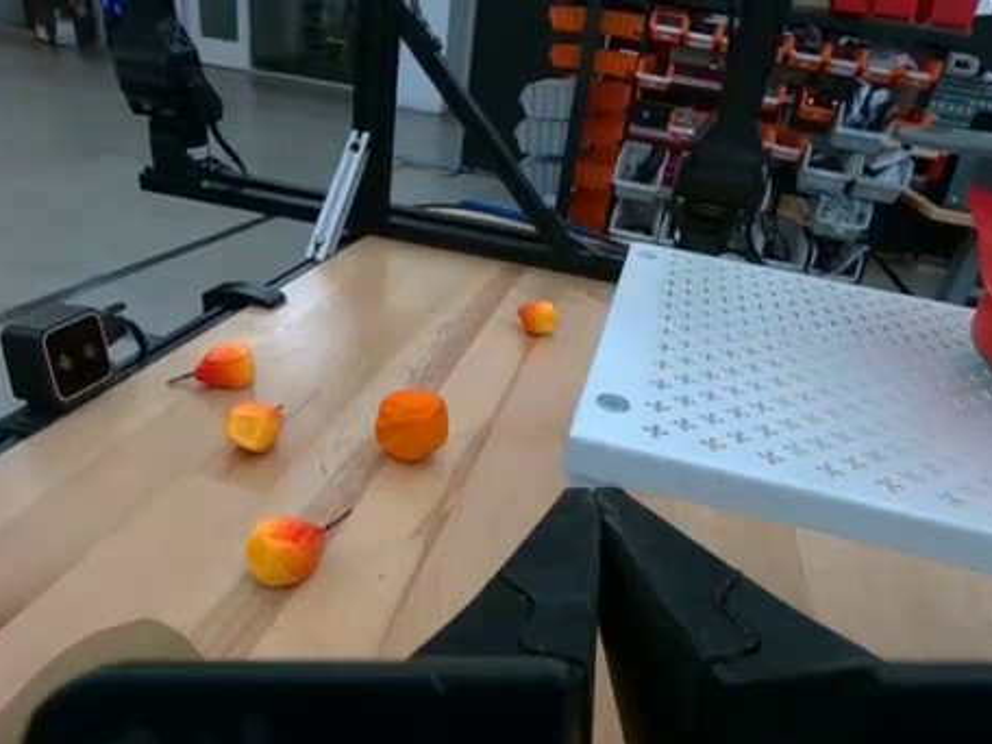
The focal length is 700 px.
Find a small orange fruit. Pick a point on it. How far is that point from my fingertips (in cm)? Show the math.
Where the fingertips would meet: pixel (589, 514), depth ≈ 10.9 cm
Small orange fruit: pixel (414, 416), depth ≈ 39.3 cm
Ahead = object depth - fingertip depth = 39.3 - 10.9 = 28.4 cm
Right of the fingertips ≈ -7.0 cm
Down from the fingertips ≈ -0.7 cm
Total distance = sqrt(ahead^2 + right^2 + down^2) = sqrt(28.4^2 + (-7.0)^2 + (-0.7)^2) = 29.3 cm
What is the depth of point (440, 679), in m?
0.034
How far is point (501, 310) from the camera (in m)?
0.647
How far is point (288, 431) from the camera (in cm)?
41.9
